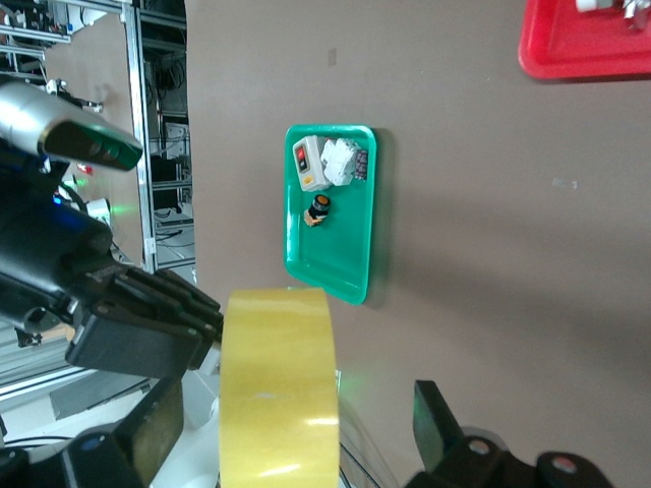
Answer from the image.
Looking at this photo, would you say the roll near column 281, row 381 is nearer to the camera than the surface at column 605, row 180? yes
